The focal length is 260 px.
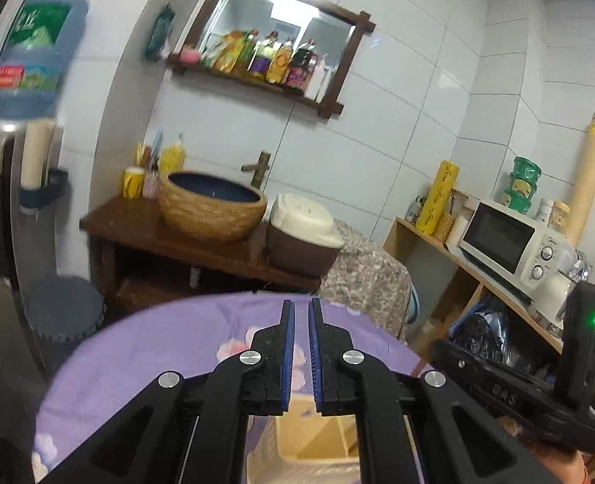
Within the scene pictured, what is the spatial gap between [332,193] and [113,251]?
940 mm

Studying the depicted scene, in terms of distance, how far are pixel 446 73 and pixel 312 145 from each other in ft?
2.88

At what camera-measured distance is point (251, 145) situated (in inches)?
41.39

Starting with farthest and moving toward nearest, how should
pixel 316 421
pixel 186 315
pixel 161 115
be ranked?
pixel 161 115
pixel 186 315
pixel 316 421

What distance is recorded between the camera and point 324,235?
738 mm

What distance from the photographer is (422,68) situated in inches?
39.61

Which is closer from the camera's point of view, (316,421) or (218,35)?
(316,421)

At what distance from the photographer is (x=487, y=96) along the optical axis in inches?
38.19

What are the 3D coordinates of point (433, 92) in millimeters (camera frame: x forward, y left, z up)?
(1069, -702, 769)

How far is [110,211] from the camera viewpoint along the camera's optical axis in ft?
2.32

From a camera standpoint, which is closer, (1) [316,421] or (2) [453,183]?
(1) [316,421]

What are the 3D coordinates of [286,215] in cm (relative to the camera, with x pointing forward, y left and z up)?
(72.3, 3.0, 7.2)

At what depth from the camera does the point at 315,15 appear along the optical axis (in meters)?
0.85

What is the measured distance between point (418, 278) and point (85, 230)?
147.4 centimetres

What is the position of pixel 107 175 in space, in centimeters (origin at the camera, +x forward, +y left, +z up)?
(70.9, 65.4, 22.7)

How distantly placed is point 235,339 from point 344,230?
0.73 m

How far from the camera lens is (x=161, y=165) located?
0.93 meters

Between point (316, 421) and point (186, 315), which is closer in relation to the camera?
point (316, 421)

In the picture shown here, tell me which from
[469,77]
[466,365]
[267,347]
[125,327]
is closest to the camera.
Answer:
[267,347]

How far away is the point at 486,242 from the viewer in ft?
2.77

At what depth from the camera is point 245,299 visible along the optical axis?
53.8cm

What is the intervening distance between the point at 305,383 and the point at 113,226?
0.67 metres

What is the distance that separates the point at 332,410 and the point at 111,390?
0.36 meters
